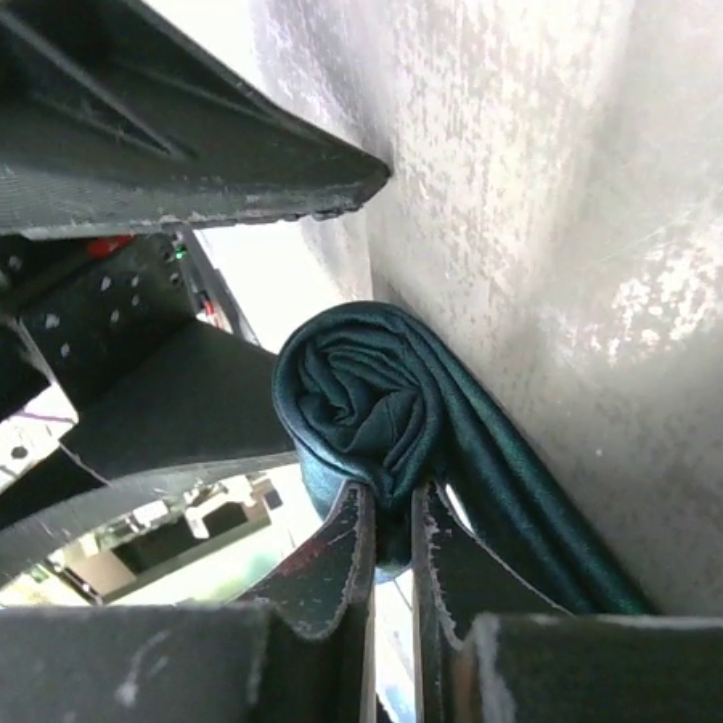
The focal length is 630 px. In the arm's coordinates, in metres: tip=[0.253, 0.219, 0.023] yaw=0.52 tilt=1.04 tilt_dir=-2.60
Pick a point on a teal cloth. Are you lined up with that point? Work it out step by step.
Teal cloth: pixel (381, 408)
Spot straight below the gripper: (403, 476)
Error right in the image ≈ -0.005 m
Error up in the image ≈ 0.022 m
Image right, in the arm's axes = (cos(yaw), sin(yaw)) = (cos(0.52), sin(0.52)) = (0.868, 0.497)
Image up, in the arm's axes = (-sin(yaw), cos(yaw)) = (-0.497, 0.868)
Move = error right × image right + error up × image up = -0.005 × (0.868, 0.497) + 0.022 × (-0.497, 0.868) = (-0.015, 0.017) m
New position = tip + move = (0.253, 0.219) + (-0.015, 0.017) = (0.238, 0.236) m
Distance to move = √((-0.015)² + 0.017²) = 0.023 m
Lined up (within 0.02 m)? 0.023 ≥ 0.02, so no
